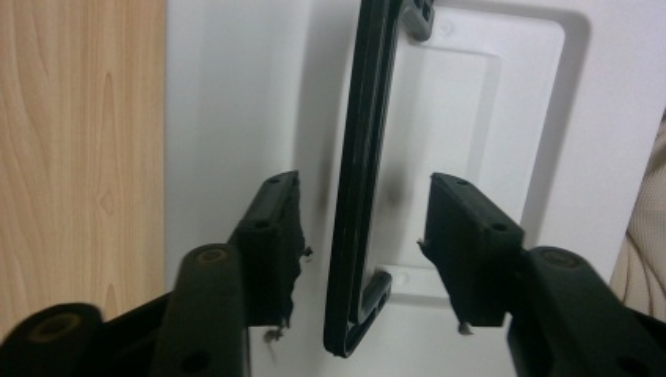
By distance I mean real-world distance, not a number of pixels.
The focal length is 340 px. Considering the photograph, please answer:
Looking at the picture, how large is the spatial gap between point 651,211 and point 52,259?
53.5 centimetres

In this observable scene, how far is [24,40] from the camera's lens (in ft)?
0.828

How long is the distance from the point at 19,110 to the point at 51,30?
0.068 metres

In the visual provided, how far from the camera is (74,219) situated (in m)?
0.284

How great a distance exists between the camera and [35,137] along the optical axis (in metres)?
0.269

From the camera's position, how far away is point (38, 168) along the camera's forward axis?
27.5 centimetres

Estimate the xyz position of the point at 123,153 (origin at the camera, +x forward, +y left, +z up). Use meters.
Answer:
(0.270, 0.167, 0.028)

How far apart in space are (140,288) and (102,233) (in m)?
0.057

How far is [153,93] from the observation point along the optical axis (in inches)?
10.21

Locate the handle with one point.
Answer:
[357,179]

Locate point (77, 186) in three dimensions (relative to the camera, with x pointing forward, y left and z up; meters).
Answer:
(0.277, 0.209, 0.002)

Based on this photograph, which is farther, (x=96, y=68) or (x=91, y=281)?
(x=91, y=281)

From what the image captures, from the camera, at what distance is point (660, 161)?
0.979 ft

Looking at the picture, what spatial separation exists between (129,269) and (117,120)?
0.127 metres

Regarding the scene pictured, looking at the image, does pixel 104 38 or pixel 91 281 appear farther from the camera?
pixel 91 281

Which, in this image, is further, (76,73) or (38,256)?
(38,256)

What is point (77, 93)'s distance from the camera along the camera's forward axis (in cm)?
26.0

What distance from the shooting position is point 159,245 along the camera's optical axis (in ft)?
0.944
